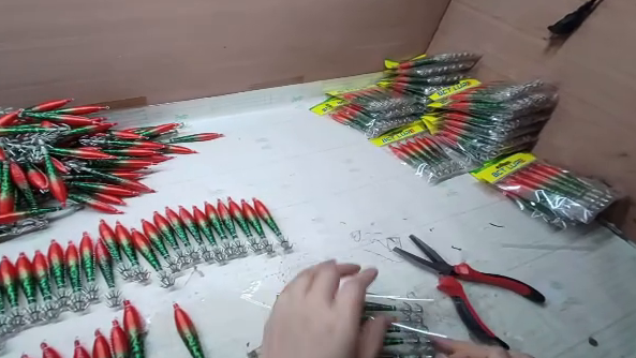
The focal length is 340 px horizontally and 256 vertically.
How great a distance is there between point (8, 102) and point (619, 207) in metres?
0.786

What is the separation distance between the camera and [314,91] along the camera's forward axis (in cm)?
60.0

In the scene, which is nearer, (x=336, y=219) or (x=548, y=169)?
(x=336, y=219)

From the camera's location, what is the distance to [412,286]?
38.3 cm

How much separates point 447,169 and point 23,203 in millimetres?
552

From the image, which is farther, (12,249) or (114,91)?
(114,91)

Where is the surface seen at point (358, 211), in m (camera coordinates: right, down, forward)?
(0.052, 0.056, 0.446)

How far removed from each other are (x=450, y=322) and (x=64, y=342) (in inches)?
14.53

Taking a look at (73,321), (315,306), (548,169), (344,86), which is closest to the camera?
(315,306)

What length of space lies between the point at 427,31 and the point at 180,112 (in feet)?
1.470

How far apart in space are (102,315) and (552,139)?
24.23 inches

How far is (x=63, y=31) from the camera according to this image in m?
0.347

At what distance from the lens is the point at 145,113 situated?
488 millimetres

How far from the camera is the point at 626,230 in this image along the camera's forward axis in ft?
1.513

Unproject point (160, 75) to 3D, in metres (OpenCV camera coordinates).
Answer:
(-0.210, -0.183, 0.435)

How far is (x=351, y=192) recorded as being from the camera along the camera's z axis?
18.37 inches

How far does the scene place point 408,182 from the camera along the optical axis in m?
0.492

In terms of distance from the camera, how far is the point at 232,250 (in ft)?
1.242

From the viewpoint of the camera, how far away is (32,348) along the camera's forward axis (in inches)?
11.59

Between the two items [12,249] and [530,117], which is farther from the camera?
[530,117]

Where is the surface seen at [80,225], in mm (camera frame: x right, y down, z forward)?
(-280, 73, 388)

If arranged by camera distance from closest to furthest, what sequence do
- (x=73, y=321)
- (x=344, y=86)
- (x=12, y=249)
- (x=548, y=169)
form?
(x=73, y=321) < (x=12, y=249) < (x=548, y=169) < (x=344, y=86)

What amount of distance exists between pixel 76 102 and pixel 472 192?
0.565 meters
